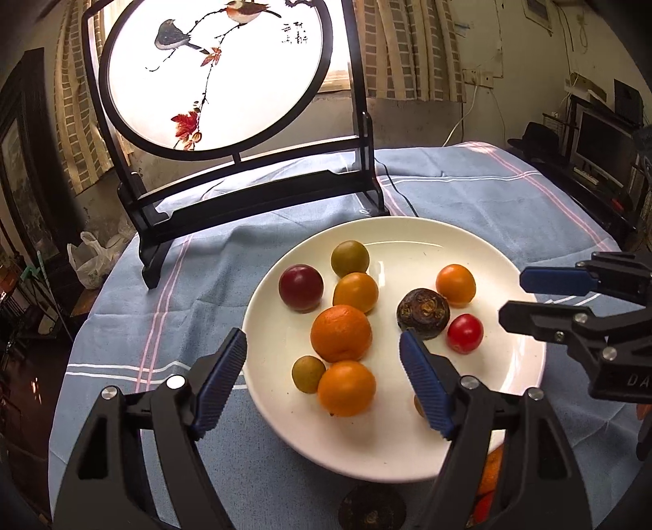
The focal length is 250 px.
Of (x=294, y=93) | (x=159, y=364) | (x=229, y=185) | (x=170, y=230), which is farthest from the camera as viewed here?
(x=229, y=185)

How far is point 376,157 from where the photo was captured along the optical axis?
493mm

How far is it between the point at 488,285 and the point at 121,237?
130.9 cm

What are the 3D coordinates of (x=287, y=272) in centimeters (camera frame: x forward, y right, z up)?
(21.9, -3.1, -0.4)

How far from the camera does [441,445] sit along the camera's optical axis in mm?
117

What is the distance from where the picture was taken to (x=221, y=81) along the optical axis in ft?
0.714

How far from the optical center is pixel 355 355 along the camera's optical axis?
16.3 centimetres

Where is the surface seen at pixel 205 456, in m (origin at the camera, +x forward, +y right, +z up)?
(0.137, -0.089, -0.144)

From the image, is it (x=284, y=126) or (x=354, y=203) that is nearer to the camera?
(x=284, y=126)

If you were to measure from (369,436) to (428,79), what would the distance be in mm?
989

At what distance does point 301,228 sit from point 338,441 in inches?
10.73

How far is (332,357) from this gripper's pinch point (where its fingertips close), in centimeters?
4.3

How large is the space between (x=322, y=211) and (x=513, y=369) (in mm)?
319

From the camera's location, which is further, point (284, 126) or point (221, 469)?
point (284, 126)

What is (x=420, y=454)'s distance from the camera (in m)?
0.114

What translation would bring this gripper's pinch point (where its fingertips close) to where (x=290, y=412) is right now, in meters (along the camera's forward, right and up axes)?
(0.020, -0.022, -0.064)

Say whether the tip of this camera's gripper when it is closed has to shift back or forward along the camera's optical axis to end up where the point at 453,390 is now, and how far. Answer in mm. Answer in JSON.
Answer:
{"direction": "back", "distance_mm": 62}

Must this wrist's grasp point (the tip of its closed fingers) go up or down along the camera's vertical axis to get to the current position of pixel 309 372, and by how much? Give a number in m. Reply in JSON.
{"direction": "down", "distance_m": 0.037}

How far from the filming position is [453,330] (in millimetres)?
166

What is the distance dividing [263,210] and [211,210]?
0.248 feet

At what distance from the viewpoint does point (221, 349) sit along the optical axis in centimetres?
9.3

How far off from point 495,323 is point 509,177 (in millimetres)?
391

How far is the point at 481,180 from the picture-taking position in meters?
0.390

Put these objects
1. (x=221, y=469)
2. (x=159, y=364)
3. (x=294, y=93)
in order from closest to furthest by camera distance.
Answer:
(x=221, y=469)
(x=159, y=364)
(x=294, y=93)

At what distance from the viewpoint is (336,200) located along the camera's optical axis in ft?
1.274

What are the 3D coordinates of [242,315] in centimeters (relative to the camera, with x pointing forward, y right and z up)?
(24.5, -8.2, -4.9)

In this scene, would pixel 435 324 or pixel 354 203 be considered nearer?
pixel 435 324
